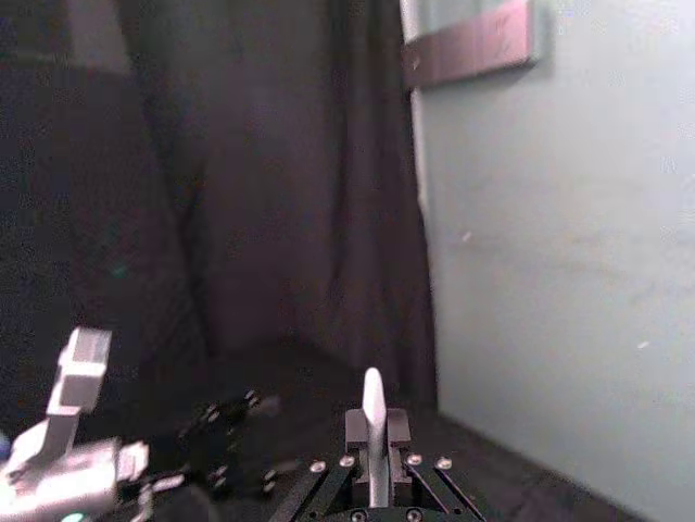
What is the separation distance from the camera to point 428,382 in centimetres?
99.1

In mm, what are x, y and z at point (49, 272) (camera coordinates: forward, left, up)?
(683, 479, -17)

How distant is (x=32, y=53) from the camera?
62.1 centimetres

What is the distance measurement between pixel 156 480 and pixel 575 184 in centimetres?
68.8

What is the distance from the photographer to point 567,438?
0.795 m

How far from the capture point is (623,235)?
641mm

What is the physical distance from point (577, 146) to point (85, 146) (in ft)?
2.540

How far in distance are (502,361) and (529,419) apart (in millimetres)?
123

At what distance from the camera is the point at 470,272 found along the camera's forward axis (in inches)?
34.55

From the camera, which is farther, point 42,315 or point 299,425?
point 42,315

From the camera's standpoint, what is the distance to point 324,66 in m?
0.820

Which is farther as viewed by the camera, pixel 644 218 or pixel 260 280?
pixel 260 280

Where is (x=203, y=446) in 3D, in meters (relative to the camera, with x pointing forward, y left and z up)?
(0.395, 0.133, -0.171)

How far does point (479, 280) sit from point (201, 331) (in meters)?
0.567

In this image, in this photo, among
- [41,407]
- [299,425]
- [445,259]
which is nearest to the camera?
[299,425]

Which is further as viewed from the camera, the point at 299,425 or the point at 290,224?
the point at 290,224

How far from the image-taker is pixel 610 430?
2.384ft

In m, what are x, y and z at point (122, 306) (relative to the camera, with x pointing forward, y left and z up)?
(0.749, 0.395, -0.078)

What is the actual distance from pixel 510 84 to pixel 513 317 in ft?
1.385

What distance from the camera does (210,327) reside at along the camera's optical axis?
0.862 meters

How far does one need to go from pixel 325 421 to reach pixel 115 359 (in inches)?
16.20

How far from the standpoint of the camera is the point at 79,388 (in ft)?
0.944

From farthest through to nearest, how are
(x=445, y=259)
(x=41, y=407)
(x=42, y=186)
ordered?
(x=445, y=259), (x=41, y=407), (x=42, y=186)
